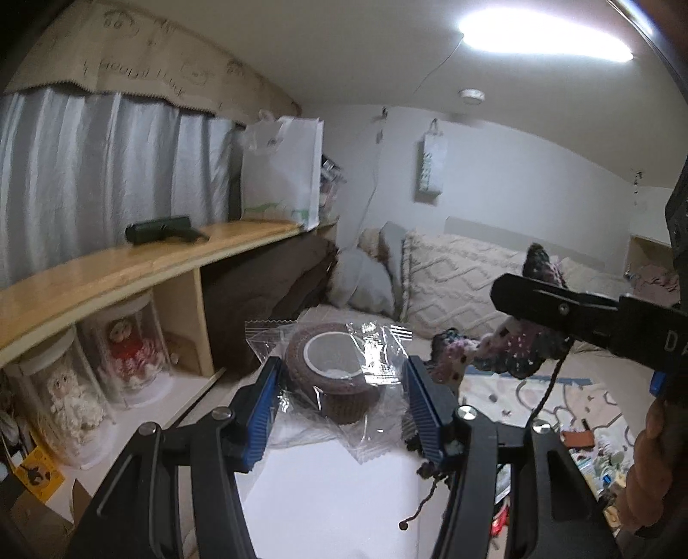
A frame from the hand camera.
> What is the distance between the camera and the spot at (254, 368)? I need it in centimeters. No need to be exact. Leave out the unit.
58
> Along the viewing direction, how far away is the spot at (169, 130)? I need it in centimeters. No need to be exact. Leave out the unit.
54
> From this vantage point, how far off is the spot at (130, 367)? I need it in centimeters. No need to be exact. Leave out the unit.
39
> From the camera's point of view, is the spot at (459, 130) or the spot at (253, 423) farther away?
spot at (459, 130)
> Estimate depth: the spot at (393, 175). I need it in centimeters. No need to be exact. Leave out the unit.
124
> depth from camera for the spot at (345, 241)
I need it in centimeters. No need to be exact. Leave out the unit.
142
